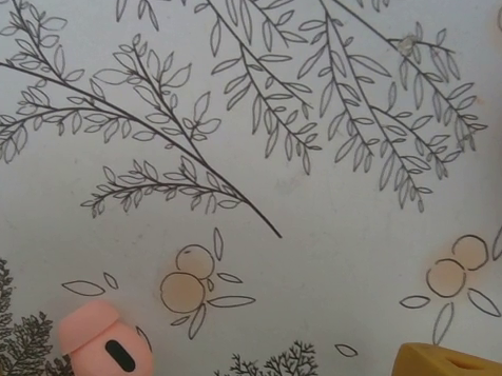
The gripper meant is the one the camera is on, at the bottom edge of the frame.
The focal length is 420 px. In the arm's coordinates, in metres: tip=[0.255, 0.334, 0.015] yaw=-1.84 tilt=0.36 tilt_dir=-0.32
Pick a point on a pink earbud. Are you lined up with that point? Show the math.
Pink earbud: pixel (111, 357)
Where the gripper would land: (197, 360)
Offset right in the picture ≈ -0.017 m
Offset up in the picture ≈ 0.007 m
Picture right, in the arm's axes = (cos(yaw), sin(yaw)) = (cos(-1.84), sin(-1.84)) = (-0.266, -0.964)
Picture up, in the arm's axes = (-sin(yaw), cos(yaw)) = (0.964, -0.266)
Move = offset right * picture right + offset up * picture up = -0.017 * (-0.266, -0.964) + 0.007 * (0.964, -0.266) = (0.011, 0.015) m
New position = tip + move = (0.255, 0.334) + (0.011, 0.015) = (0.266, 0.349) m
Distance to move = sqrt(0.011^2 + 0.015^2) = 0.019 m
Lined up (within 0.02 m)? 0.019 < 0.02, so yes
